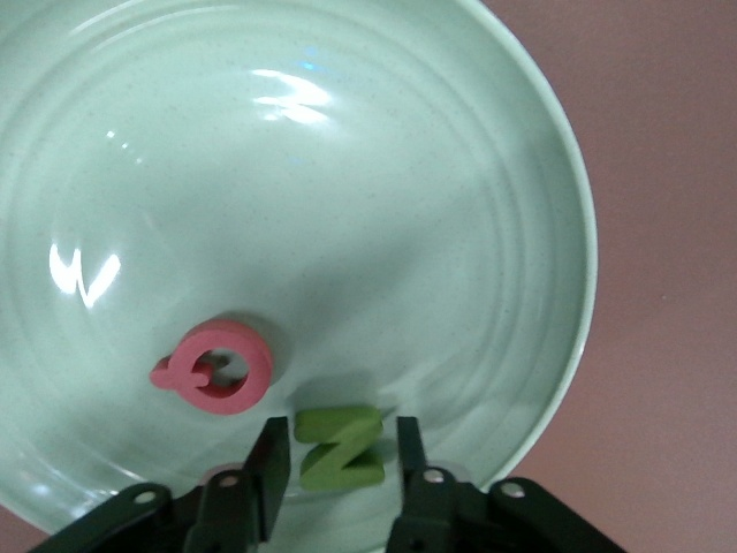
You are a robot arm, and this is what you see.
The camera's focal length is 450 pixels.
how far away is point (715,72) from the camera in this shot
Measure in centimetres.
14.3

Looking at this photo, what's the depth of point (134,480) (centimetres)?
15.4

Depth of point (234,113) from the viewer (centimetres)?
12.9

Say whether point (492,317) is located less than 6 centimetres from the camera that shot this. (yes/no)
no

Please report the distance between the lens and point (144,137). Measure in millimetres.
128

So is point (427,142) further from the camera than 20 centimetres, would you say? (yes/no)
no

